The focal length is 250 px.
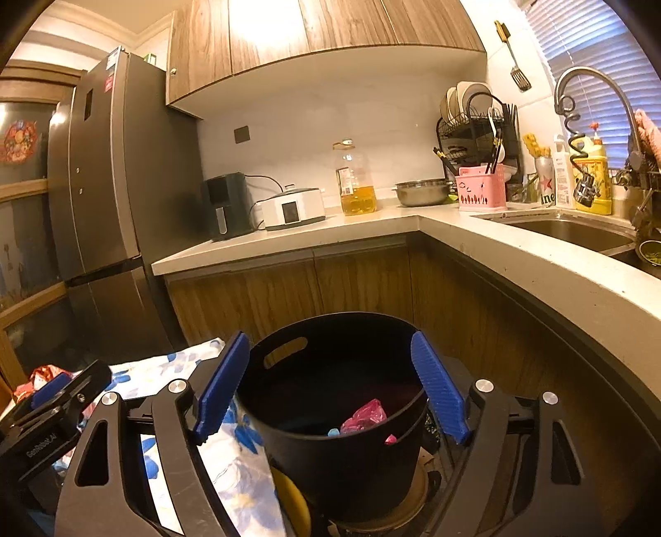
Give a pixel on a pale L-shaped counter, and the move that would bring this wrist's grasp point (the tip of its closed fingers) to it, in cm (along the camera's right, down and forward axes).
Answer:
(537, 264), offset (22.2, -4.3, 7.7)

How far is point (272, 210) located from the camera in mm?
1002

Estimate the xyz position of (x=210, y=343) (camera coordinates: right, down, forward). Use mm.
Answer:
(-264, 161, 509)

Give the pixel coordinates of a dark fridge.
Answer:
(103, 198)

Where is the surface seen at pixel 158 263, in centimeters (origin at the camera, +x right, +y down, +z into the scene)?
(-65.4, -2.7, 81.9)

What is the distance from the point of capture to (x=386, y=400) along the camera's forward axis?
368mm

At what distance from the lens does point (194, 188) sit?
1167 mm

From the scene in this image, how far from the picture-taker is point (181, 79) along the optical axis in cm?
79.8

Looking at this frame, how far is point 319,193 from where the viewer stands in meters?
1.044

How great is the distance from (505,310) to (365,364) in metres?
0.241

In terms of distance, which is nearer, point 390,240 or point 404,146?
point 390,240

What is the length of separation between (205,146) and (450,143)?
135.7 centimetres

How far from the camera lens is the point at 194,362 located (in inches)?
17.14

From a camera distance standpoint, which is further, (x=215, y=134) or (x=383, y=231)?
(x=215, y=134)

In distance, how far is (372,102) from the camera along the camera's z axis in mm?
1113

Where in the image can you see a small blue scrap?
(332, 432)

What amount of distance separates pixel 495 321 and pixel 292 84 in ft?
4.357

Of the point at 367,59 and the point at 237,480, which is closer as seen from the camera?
the point at 237,480

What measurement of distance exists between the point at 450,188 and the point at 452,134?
334 mm

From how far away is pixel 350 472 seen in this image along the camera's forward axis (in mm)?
181

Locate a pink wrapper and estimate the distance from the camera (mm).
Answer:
[366,415], 373 mm
